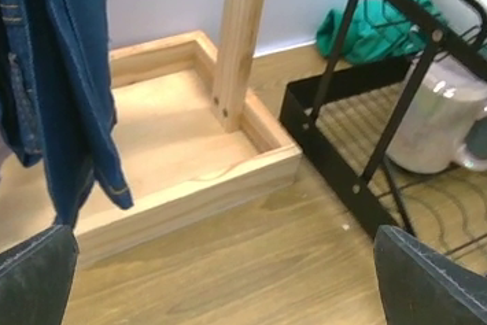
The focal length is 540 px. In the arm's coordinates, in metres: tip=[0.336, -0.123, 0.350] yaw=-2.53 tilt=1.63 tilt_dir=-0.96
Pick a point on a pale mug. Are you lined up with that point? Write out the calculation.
Pale mug: at (452, 100)
Going straight down, the gripper lands: below the picture
Offset right in the picture: about 0.237 m
Offset up in the picture: about 0.331 m
Picture right, in the arm's axes = (cos(yaw), sin(yaw)) = (cos(-2.53), sin(-2.53)) = (-0.819, -0.574)
Picture up, in the arm's axes = (-sin(yaw), cos(yaw)) = (0.574, -0.819)
Move = offset right * picture right + offset up * picture up = 0.237 * (-0.819, -0.574) + 0.331 * (0.574, -0.819) = (-0.004, -0.407) m
Goal = tip + move = (0.336, -0.123) + (-0.004, -0.407) = (0.332, -0.530) m
Length of the move = sqrt((-0.004)^2 + (-0.407)^2) = 0.407 m
Lined up (within 0.02 m)? 0.407 >= 0.02, so no
